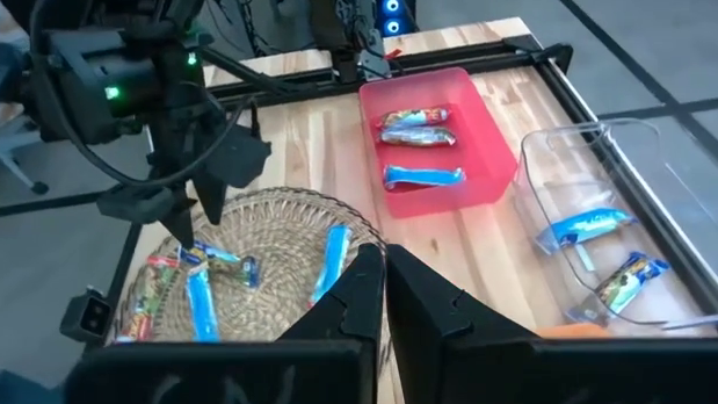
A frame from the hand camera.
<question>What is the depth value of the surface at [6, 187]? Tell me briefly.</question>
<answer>Roughly 189.0 cm.</answer>
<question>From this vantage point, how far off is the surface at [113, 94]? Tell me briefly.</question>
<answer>26.0 cm or so.</answer>
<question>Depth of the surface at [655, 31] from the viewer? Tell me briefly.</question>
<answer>The camera is 220.6 cm from the surface at [655, 31].</answer>
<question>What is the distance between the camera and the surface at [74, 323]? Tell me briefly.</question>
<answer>Depth: 44.4 cm.</answer>
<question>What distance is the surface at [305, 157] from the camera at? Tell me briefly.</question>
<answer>Close to 64.9 cm.</answer>
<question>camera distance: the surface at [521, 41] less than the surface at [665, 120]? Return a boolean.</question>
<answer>true</answer>
